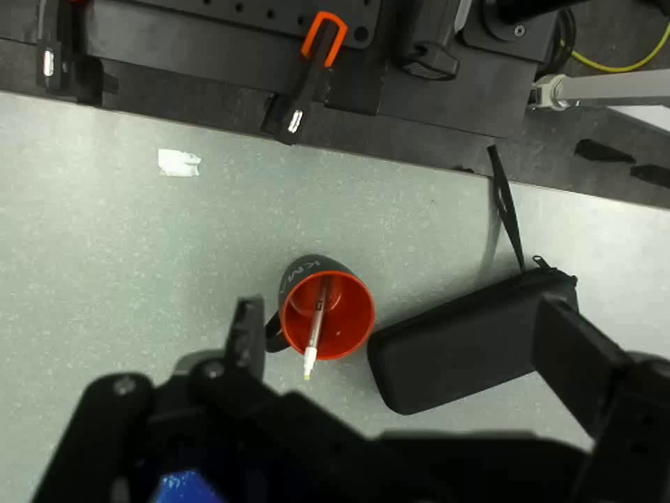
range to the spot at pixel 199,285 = 530 millimeters.
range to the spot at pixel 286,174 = 519 millimeters.
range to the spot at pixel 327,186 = 531 millimeters.
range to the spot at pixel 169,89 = 1182 millimeters.
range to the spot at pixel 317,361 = 581 millimeters.
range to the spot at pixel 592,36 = 1425 millimeters.
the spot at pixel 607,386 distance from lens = 129 millimeters.
